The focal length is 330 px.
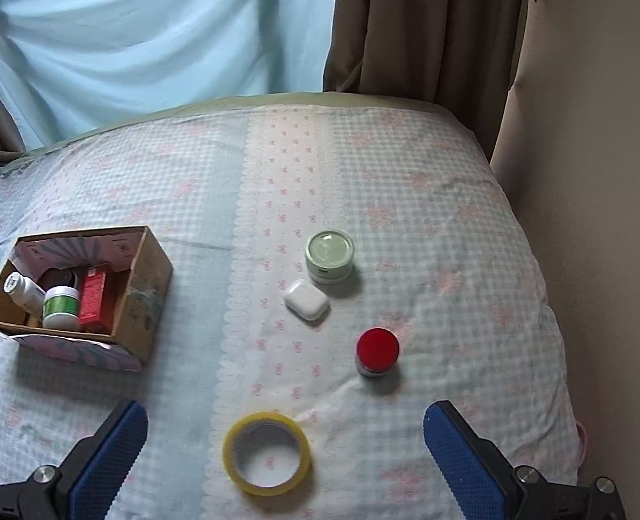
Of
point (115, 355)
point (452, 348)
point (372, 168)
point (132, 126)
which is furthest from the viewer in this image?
point (132, 126)

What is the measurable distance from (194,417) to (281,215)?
337 mm

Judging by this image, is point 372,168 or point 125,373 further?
point 372,168

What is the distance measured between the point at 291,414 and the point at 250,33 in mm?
1004

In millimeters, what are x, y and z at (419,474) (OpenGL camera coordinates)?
(123, -240, -307)

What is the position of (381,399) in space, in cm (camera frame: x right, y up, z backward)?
(7.9, -16.6, -36.9)

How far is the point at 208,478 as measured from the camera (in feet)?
1.005

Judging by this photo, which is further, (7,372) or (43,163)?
(43,163)

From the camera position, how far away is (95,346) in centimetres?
31.4

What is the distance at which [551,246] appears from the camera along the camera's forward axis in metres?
0.623

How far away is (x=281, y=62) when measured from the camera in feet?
2.972

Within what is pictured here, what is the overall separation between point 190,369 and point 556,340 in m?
0.553

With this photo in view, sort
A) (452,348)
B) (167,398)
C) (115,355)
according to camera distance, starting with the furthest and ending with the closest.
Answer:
(452,348) → (167,398) → (115,355)

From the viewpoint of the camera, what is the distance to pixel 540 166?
642 mm

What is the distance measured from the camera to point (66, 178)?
2.107 ft

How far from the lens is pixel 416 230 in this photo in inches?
20.28

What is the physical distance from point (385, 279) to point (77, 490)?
44.6cm

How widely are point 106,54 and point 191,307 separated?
97.5 centimetres

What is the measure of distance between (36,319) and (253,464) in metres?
0.469

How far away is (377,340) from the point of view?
0.379 meters

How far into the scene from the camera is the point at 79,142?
720mm

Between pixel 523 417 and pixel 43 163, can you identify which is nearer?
pixel 523 417

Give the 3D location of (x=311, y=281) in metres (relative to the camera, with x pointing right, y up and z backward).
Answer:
(-0.012, -0.031, -0.469)
